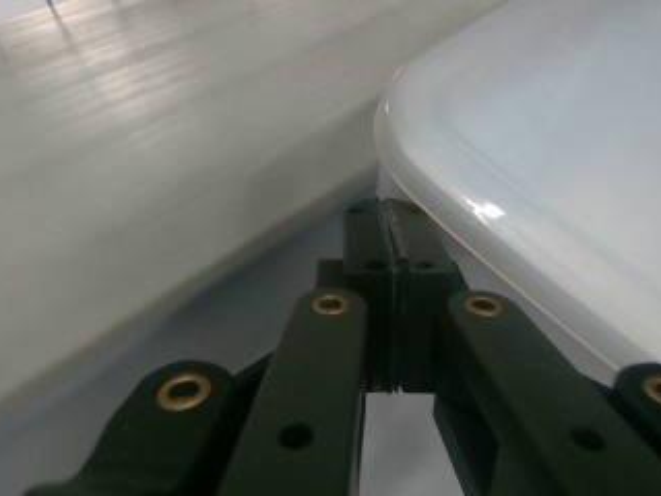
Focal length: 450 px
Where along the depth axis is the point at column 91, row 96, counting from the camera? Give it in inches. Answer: 6.7
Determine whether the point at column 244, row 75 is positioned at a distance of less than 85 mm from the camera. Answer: No
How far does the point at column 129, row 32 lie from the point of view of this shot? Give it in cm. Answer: 19.2
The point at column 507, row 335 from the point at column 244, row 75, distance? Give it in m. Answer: 0.150
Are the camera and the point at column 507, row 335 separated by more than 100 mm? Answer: No
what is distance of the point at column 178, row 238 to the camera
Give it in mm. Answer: 135
